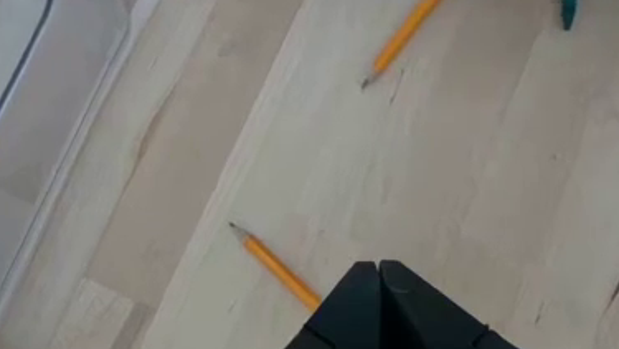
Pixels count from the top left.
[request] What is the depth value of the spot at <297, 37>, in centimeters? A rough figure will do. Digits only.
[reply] 33
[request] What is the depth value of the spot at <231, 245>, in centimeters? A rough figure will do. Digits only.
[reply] 31
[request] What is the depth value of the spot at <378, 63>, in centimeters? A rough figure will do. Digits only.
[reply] 33
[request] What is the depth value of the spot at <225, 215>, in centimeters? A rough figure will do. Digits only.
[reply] 31
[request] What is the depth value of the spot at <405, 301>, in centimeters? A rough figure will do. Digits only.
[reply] 8
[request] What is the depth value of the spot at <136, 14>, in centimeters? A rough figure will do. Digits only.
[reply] 34
